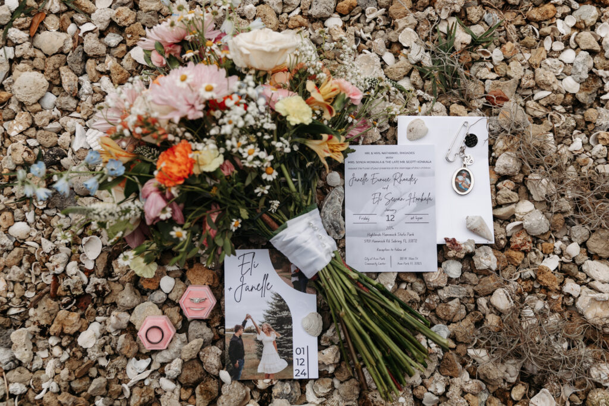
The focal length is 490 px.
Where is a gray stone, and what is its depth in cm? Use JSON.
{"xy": [333, 213], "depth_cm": 65.3}
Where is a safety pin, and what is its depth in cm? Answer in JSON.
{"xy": [453, 143], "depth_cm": 68.1}
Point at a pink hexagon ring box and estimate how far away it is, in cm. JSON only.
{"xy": [197, 301], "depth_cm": 64.0}
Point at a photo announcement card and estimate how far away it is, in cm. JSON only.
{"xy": [268, 318], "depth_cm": 65.0}
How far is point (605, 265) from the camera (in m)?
0.669
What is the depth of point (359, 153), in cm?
67.1
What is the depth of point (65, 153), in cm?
66.4
